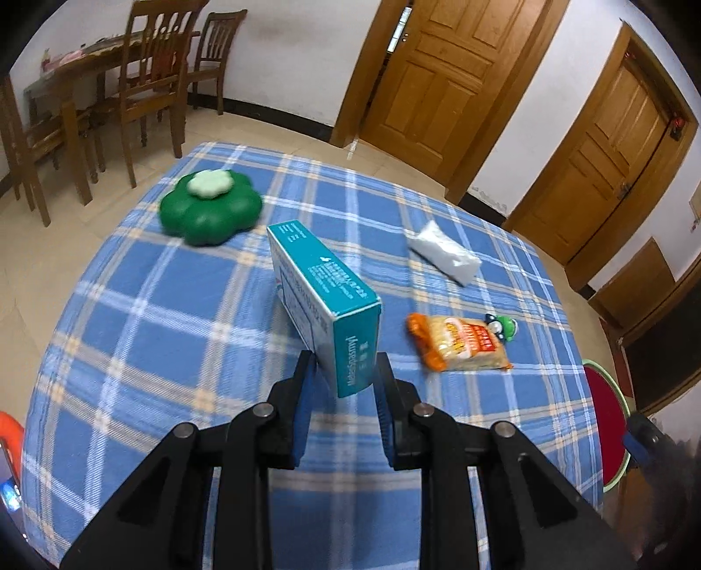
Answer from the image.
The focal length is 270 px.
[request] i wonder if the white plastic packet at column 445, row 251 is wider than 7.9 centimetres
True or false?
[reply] false
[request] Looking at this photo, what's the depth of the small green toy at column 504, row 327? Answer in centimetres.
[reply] ~21.9 centimetres
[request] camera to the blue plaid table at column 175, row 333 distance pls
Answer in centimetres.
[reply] ~15.0 centimetres
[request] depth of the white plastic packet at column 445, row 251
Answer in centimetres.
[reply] ~24.8 centimetres
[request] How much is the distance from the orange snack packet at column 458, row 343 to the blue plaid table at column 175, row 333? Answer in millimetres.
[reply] ~197 millimetres
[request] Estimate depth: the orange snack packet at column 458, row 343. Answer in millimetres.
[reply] ~183 millimetres
